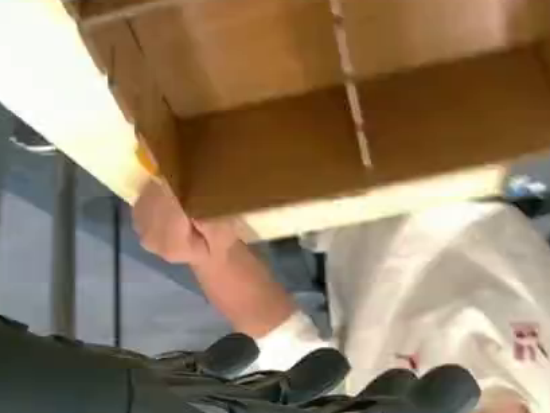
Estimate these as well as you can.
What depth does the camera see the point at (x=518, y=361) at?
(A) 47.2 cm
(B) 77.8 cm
B
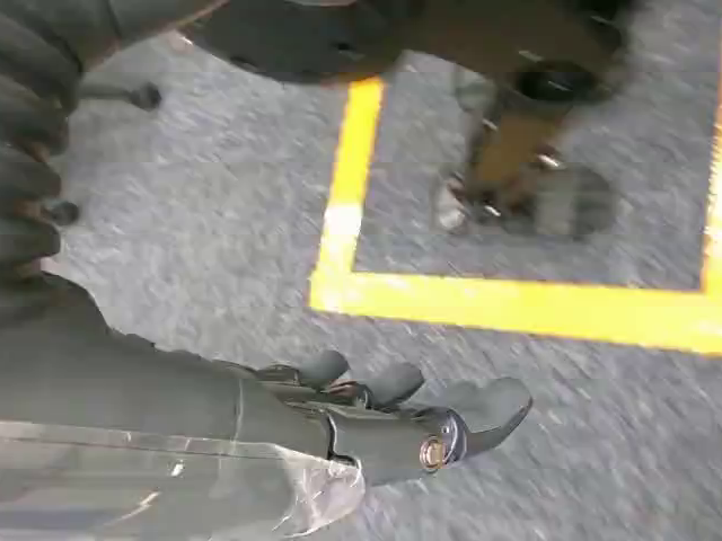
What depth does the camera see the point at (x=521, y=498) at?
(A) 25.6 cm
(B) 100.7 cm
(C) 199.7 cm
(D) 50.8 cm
D
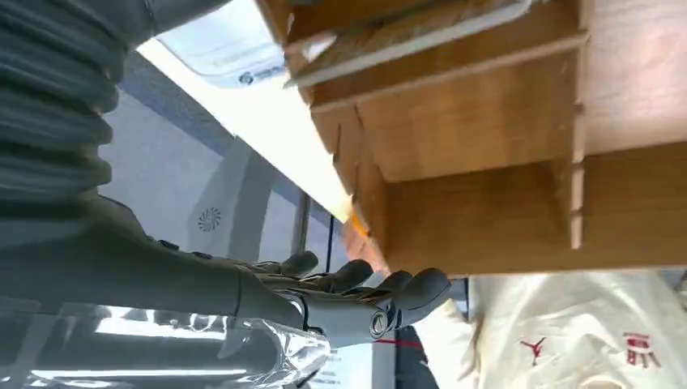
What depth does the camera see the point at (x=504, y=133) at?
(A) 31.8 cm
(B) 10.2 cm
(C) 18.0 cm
C
